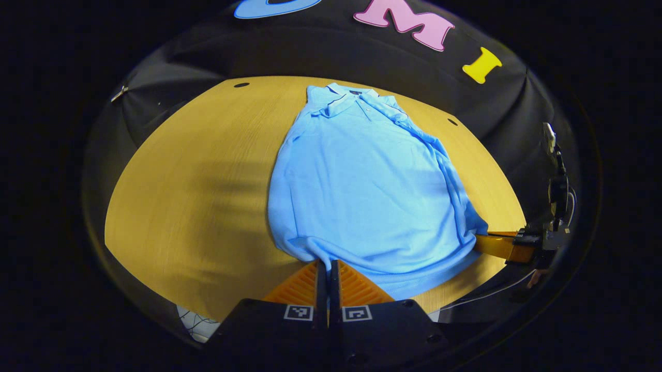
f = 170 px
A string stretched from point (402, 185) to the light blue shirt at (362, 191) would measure 2.6 inches.
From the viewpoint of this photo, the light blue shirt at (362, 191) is 8.1 inches away.
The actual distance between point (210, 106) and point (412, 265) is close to 21.0 inches.
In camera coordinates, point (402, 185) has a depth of 8.8 inches.
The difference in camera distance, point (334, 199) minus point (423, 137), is -4.2 inches.
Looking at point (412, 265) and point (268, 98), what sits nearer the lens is point (412, 265).
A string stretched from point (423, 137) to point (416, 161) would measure 3.7 inches.
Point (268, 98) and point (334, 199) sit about 13.2 inches from each other.
